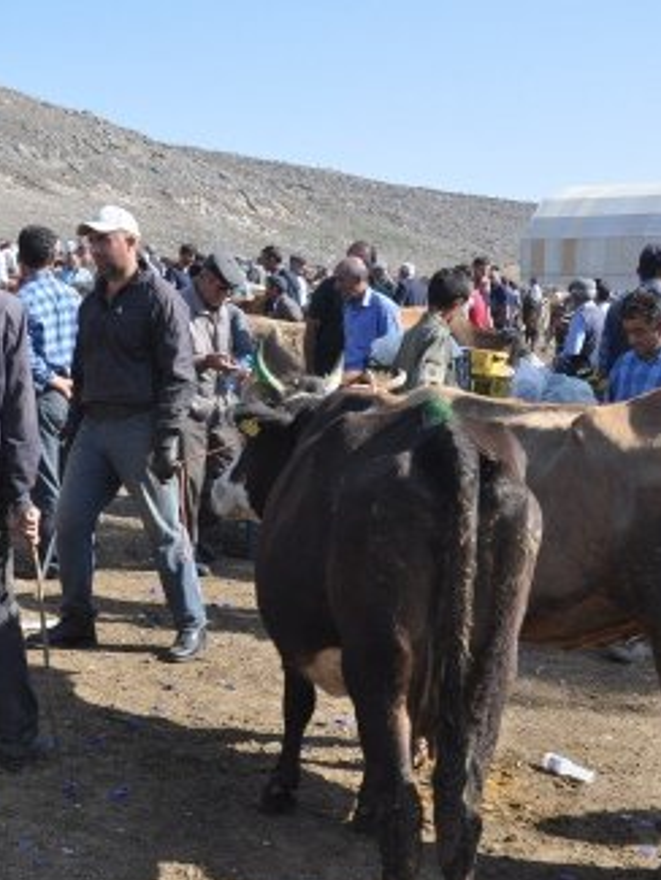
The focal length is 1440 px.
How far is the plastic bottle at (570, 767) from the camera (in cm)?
620.7
